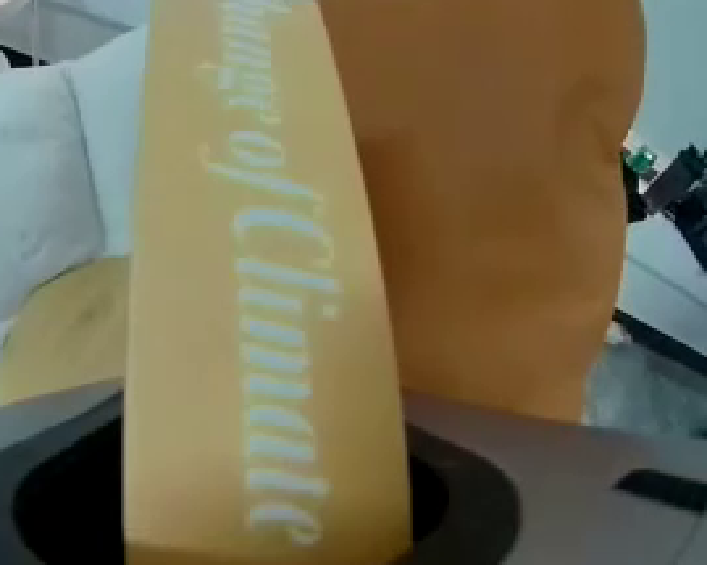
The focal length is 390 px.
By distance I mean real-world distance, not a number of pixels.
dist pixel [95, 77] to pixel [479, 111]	463 mm
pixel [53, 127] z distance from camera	374 mm
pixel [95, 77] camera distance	396 mm
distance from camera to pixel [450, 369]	333 mm
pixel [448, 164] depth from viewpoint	307 mm
